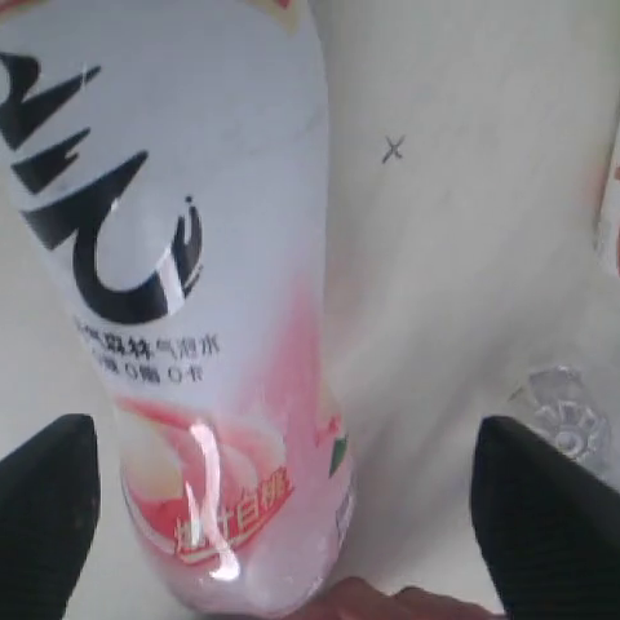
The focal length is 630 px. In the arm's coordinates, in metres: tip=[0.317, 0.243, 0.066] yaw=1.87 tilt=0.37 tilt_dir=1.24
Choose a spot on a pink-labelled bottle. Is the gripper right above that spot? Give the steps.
Pink-labelled bottle: at (172, 258)
Spot straight below the gripper: (249, 375)
Error right in the image ~ -0.015 m
Error up in the image ~ 0.034 m
Image right, in the arm's axes = (cos(yaw), sin(yaw)) = (cos(1.87), sin(1.87)) = (-0.295, 0.956)
Image up, in the arm's axes = (-sin(yaw), cos(yaw)) = (-0.956, -0.295)
Move = error right * image right + error up * image up = -0.015 * (-0.295, 0.956) + 0.034 * (-0.956, -0.295) = (-0.028, -0.024) m
Target = tip + move = (0.317, 0.243) + (-0.028, -0.024) = (0.289, 0.219) m
Length of the move = sqrt((-0.028)**2 + (-0.024)**2) = 0.037 m
Lined up (within 0.02 m)? 0.037 >= 0.02, so no
